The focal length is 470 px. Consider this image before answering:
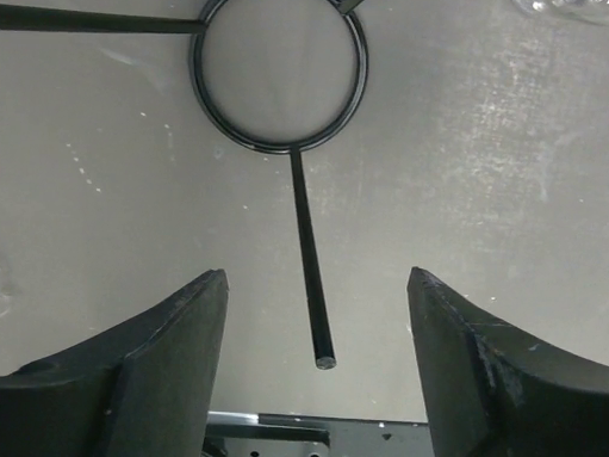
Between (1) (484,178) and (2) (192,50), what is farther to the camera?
(1) (484,178)

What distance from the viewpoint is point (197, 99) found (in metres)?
0.219

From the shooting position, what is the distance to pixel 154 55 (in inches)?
8.35

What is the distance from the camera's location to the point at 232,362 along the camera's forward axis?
0.292 m

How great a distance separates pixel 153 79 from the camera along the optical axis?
0.217 meters

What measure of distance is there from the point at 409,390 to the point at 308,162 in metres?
0.167

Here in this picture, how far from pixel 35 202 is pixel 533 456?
0.837 feet

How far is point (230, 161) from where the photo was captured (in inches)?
9.23

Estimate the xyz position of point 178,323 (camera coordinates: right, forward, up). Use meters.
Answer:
(-0.027, 0.100, -0.020)

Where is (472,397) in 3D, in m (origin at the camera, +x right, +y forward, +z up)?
(0.032, 0.087, -0.032)

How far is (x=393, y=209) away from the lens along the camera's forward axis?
24.5 centimetres

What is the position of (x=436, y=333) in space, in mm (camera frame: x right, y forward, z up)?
(32, 113, -25)

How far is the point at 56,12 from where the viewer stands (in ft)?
0.392

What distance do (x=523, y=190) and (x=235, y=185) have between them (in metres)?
0.149

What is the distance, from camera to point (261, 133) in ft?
0.746

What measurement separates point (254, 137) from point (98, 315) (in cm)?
14.5

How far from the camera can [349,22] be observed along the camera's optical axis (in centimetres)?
20.2

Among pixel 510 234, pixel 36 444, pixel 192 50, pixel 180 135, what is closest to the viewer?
pixel 36 444

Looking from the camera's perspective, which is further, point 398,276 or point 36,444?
point 398,276

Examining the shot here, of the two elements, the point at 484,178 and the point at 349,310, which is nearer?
the point at 484,178

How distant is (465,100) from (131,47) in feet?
0.515

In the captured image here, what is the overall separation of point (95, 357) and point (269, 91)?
0.540 ft

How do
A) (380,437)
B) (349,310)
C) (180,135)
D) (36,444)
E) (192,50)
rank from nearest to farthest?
(36,444) → (192,50) → (180,135) → (349,310) → (380,437)
